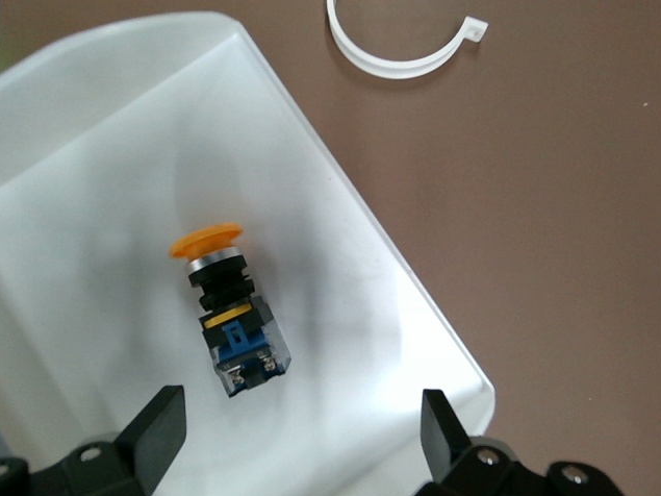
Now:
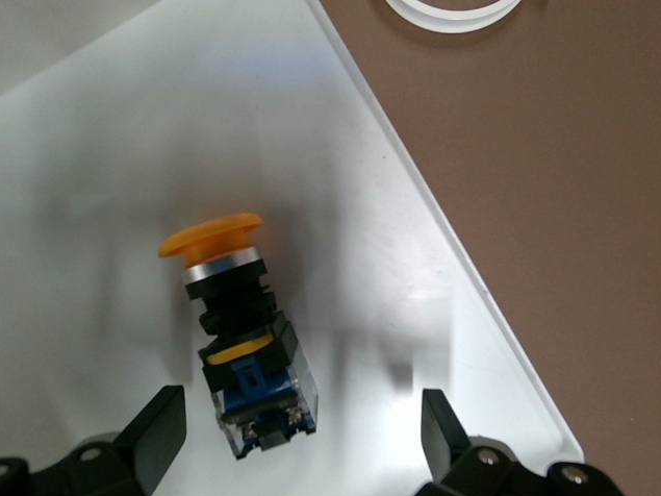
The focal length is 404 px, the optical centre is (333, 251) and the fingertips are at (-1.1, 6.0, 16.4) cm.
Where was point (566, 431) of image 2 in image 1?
[482, 376]
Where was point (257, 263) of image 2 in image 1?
[239, 257]
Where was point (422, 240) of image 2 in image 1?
[362, 237]
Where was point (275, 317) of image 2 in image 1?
[253, 295]
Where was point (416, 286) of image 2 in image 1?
[361, 271]
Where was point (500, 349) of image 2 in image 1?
[428, 315]
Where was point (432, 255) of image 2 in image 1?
[370, 248]
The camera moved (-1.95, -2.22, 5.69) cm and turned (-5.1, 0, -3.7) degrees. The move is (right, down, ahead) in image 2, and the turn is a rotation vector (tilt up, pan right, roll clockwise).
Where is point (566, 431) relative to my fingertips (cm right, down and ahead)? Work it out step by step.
Match in image 1: (482, 376)
Lens distortion: small
With the camera's turn undone = (482, 376) rotated by (5.1, 0, 3.7) degrees = (471, 347)
Shift in x = 471 − 566 = -95 px
Pixels from centre = 471 − 333 = 138 px
Depth = (focal length × move right − pixels from centre × move ahead) ÷ shift = (404 × (-1.95) − 138 × 5.69) ÷ (-95) = (-787.8 − 785.22) ÷ (-95) = -1573.02 ÷ (-95) = 16.6 cm
Right of the camera ≈ 9.7 cm
Down from the camera ≈ 7.5 cm
Offset = (right, down, depth) − fingertips = (9.7, 7.5, 16.6) − (-1.1, 6.0, 16.4) = (10.8, 1.5, 0.2) cm
Would closing now pinch that exact spot? no
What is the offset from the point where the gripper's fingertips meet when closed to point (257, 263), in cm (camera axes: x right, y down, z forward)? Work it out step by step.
Match in image 1: (239, 257)
Lens distortion: small
With the camera's turn undone = (239, 257) rotated by (5.1, 0, 3.7) degrees = (240, 215)
Shift in y = 215 − 263 = -48 px
Pixels from centre = 215 − 251 = -36 px
Depth = (focal length × move down − pixels from centre × move ahead) ÷ shift = (404 × (-2.22) − (-36) × 5.69) ÷ (-48) = (-896.88 − (-204.84)) ÷ (-48) = -692.04 ÷ (-48) = 14.4 cm
Right of the camera = (x − centre x) × depth ÷ focal length = (257 − 333) × 14.4 ÷ 404 = -2.7 cm
Down from the camera = (y − centre y) × depth ÷ focal length = (263 − 251) × 14.4 ÷ 404 = 0.4 cm
Offset = (right, down, depth) − fingertips = (-2.7, 0.4, 14.4) − (-1.1, 6.0, 16.4) = (-1.6, -5.6, -2.0) cm
Would closing now pinch that exact spot? no
